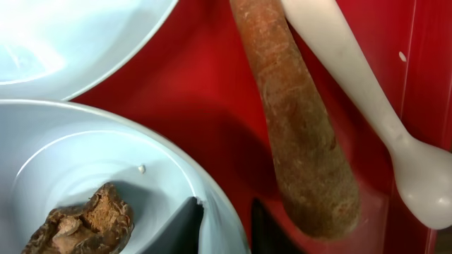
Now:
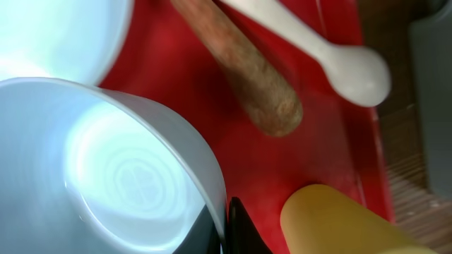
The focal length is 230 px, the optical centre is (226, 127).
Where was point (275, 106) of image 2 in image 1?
[334, 202]
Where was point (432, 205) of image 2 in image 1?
out of view
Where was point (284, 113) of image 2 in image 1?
[341, 217]
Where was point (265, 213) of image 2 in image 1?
out of view
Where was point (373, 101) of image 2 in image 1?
[437, 223]
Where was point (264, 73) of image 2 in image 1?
[331, 152]
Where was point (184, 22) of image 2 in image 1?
[238, 42]
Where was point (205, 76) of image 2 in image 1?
[239, 121]
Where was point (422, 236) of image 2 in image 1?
out of view
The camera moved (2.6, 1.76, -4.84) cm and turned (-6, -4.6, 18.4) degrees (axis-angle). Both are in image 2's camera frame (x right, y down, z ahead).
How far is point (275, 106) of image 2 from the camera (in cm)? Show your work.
Match in image 1: (334, 202)
Lens distortion: small
Corrected for the turn = (334, 202) rotated by (6, 4.6, -18.4) degrees = (370, 138)
Parallax in x = 370 − 275 = 95 px
Pixels from centre = 370 − 226 = 144 px
Depth = (focal length × move right − pixels from centre × move ahead) ÷ parallax = (230 × 2.6 − 144 × (-4.84)) ÷ 95 = (598 − (-696.96)) ÷ 95 = 1294.96 ÷ 95 = 13.6 cm
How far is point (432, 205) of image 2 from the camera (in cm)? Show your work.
Match in image 1: out of view, so can't triangulate
Estimated depth ≈ 21.5 cm
